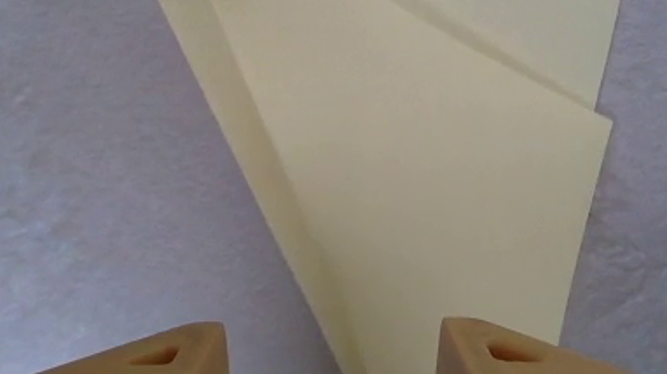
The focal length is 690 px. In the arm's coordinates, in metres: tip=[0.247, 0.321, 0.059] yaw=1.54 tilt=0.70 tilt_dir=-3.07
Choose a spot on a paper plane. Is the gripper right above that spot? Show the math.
Paper plane: at (447, 151)
Spot straight below the gripper: (354, 325)
Gap right in the image ~ 0.020 m
Gap up in the image ~ 0.035 m
Image right, in the arm's axes = (cos(yaw), sin(yaw)) = (cos(1.54), sin(1.54)) = (0.031, 1.000)
Image up, in the arm's axes = (-sin(yaw), cos(yaw)) = (-1.000, 0.031)
Move = gap right * image right + gap up * image up = 0.020 * (0.031, 1.000) + 0.035 * (-1.000, 0.031) = (-0.034, 0.021) m
Target = tip + move = (0.247, 0.321) + (-0.034, 0.021) = (0.213, 0.342) m
Distance to move = sqrt((-0.034)**2 + 0.021**2) = 0.040 m
Lined up (within 0.02 m)? 0.040 >= 0.02, so no
